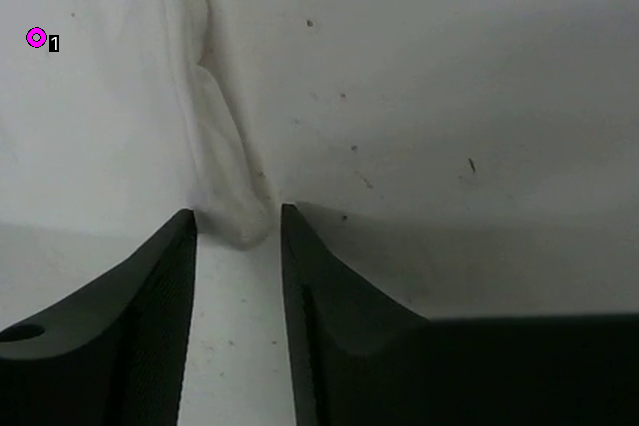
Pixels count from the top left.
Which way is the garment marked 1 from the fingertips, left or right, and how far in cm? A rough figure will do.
8 centimeters left
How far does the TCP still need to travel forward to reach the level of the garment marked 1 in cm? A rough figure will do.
9 centimeters
